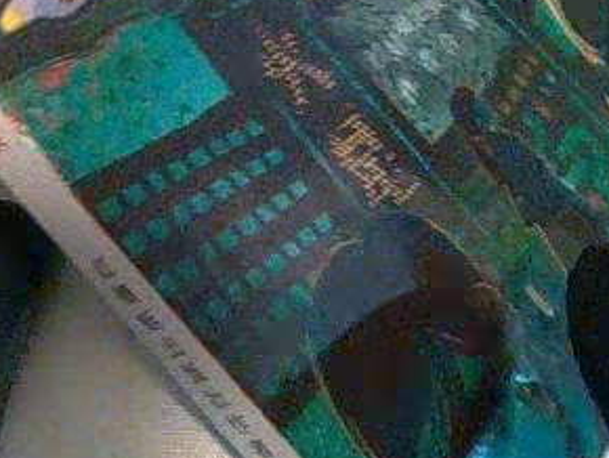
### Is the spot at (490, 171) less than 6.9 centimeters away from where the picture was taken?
no

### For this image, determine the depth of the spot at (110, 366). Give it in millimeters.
94 millimeters.

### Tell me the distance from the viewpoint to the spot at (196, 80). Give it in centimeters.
Maybe 9.2 centimeters.

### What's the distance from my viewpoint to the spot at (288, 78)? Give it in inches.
Close to 4.0 inches.

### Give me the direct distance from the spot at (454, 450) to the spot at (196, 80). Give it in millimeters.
I'd say 51 millimeters.

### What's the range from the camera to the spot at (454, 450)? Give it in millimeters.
Roughly 100 millimeters.

